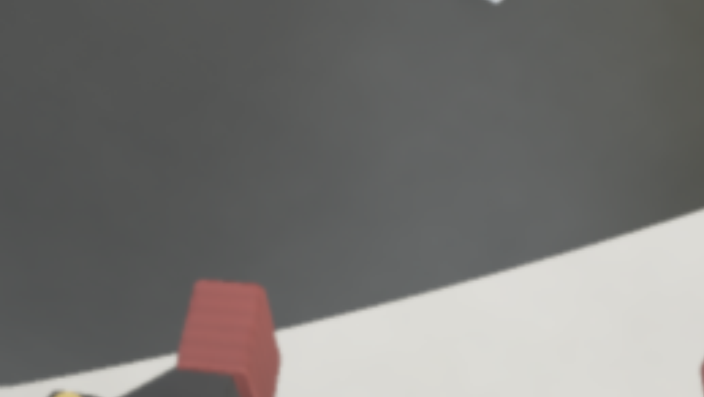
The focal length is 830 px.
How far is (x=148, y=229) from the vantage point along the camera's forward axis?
305 millimetres

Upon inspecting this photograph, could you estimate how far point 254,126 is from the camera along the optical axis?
10.19 inches

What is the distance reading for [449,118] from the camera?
249 mm

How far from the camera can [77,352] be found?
0.388m

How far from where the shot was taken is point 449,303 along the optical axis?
0.325 metres

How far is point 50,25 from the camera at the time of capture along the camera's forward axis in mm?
235

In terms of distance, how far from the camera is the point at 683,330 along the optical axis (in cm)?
33.2
